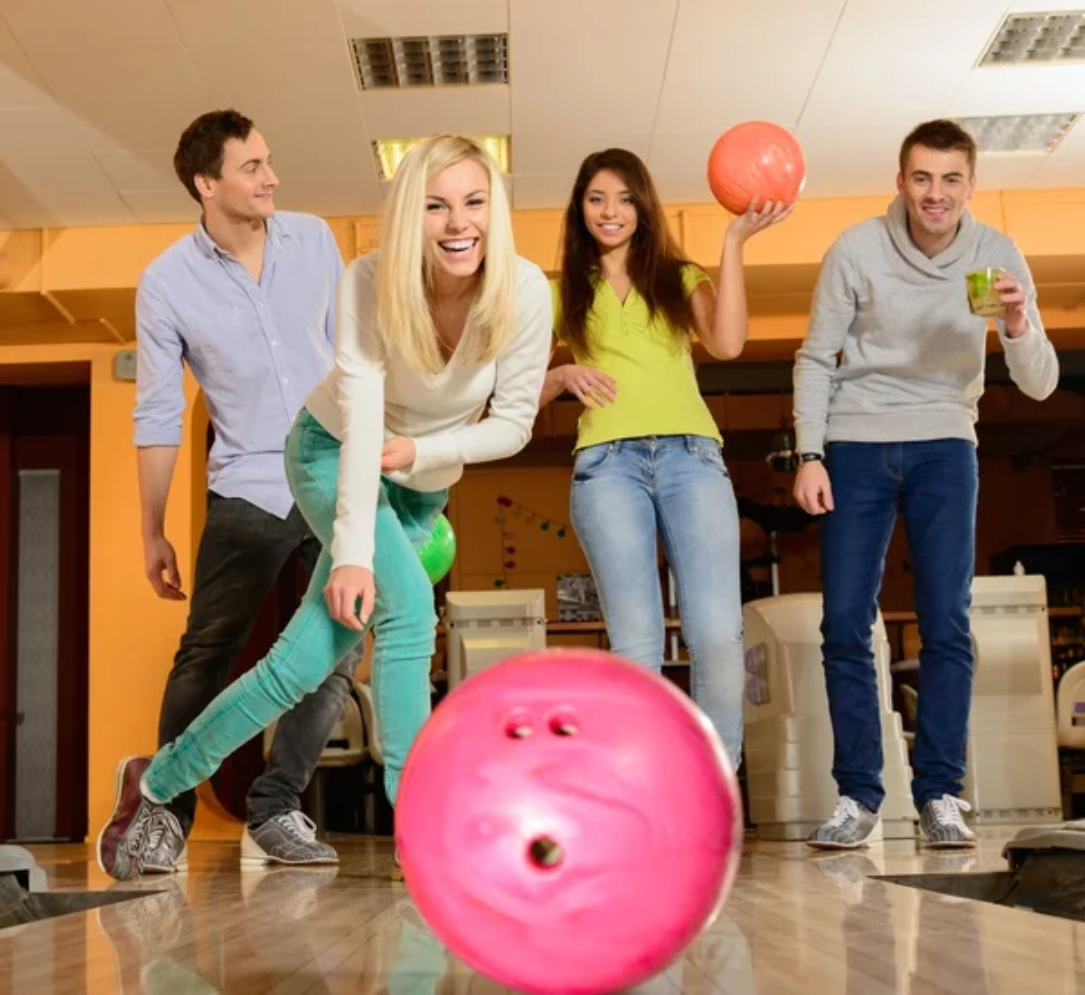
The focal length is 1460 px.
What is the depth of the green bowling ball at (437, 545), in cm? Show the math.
Edges: (443, 513), (434, 585)
Real size ≈ 22.1 cm
Size in the image = √((443 - 434)² + (585 - 513)²) = 73 px
Distance = focal length × real size / size in the image = 1460 × 22.1 / 73 = 442.0 cm
